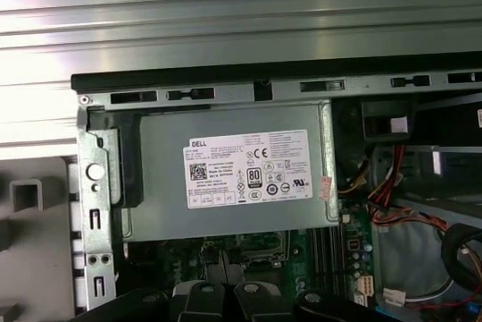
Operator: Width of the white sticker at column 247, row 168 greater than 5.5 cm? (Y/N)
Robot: N
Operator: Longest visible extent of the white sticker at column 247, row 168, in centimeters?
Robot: 7.6
